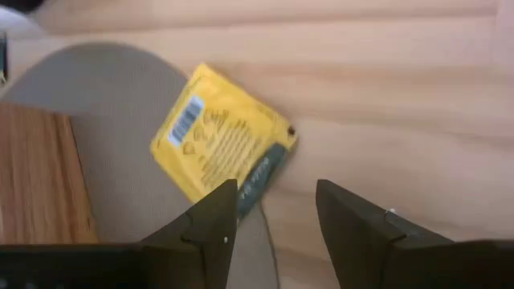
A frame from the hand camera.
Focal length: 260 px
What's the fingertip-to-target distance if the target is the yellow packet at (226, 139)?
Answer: 47 mm
